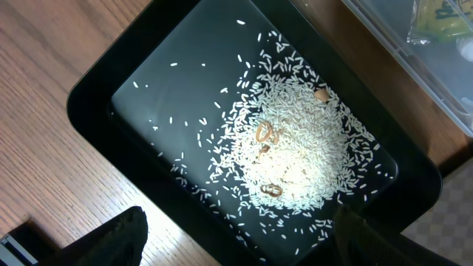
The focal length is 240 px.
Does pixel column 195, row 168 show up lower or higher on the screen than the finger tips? In the photo, pixel column 195, row 168 appears higher than the finger tips.
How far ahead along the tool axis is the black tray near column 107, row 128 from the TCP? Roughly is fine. I'd say 13 cm.
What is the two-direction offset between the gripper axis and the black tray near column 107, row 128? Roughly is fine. Shift 12 cm left and 2 cm down.
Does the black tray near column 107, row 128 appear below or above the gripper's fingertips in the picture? In the picture, the black tray near column 107, row 128 is above the gripper's fingertips.
